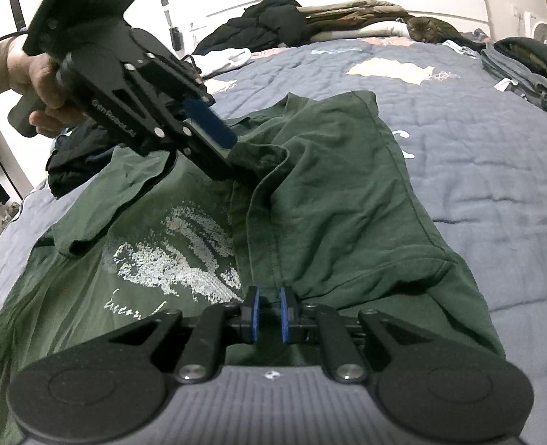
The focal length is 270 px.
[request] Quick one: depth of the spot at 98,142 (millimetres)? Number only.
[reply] 401
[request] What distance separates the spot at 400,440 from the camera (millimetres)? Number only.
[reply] 33
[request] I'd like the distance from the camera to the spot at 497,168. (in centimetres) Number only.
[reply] 20.2
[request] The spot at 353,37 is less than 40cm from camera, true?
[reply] no
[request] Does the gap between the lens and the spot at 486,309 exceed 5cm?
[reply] yes
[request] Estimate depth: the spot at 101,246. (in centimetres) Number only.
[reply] 23.5
